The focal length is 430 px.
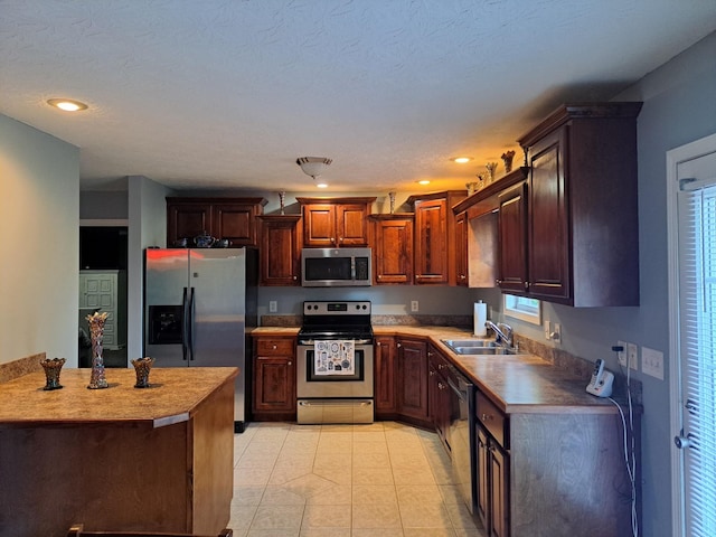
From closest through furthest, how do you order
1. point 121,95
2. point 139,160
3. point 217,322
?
1. point 121,95
2. point 139,160
3. point 217,322

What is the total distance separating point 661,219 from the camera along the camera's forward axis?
5.88 ft

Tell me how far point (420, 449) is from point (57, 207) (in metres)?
3.21

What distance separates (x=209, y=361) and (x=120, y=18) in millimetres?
3140

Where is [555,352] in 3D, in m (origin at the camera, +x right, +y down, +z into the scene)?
(1.24, 0.53, 2.70)

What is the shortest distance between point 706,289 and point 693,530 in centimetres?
90

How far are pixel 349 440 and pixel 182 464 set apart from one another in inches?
85.2

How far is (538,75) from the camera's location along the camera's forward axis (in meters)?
1.91

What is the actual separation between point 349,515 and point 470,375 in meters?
1.14

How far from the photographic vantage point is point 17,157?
245 cm

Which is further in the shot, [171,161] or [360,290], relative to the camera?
[360,290]

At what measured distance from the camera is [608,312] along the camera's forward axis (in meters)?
2.14

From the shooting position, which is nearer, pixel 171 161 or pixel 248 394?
pixel 171 161

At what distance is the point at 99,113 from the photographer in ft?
7.67

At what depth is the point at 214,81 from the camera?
193 centimetres

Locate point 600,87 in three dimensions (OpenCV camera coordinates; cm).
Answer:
(114, -85, 203)

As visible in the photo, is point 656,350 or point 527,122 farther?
point 527,122

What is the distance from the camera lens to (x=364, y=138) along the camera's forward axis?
277 cm

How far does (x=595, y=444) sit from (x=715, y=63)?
5.09 ft

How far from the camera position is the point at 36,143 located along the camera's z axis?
8.50 feet

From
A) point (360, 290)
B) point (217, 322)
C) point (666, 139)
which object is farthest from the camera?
point (360, 290)

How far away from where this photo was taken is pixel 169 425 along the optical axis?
1.89 m

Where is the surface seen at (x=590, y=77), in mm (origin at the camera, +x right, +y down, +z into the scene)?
(1036, -851, 1925)
